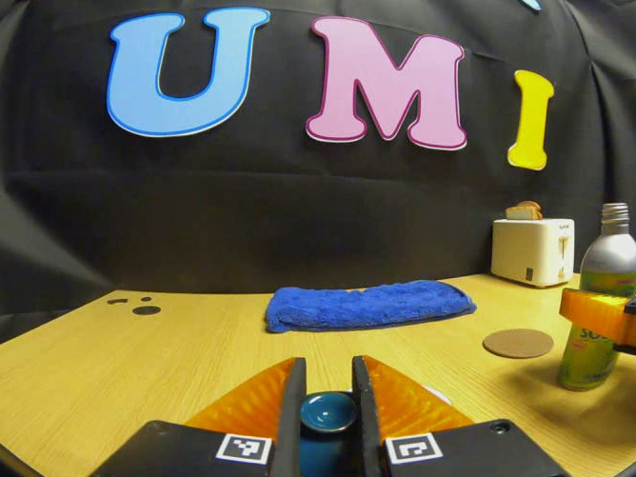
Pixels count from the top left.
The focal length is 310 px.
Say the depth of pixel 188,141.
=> 19.7 inches.
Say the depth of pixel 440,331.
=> 15.5 inches.
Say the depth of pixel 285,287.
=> 24.8 inches.
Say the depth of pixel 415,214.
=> 24.8 inches.
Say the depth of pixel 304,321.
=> 17.6 inches.
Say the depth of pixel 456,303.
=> 17.5 inches.
